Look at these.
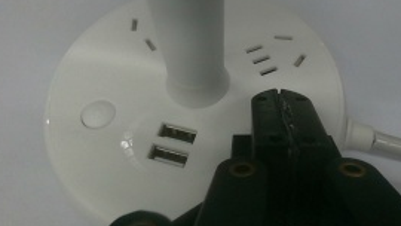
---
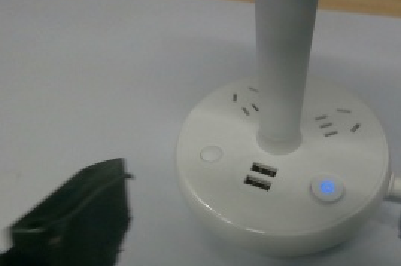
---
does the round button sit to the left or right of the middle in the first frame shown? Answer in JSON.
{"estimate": "left"}
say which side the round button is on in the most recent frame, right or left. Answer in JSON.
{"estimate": "right"}
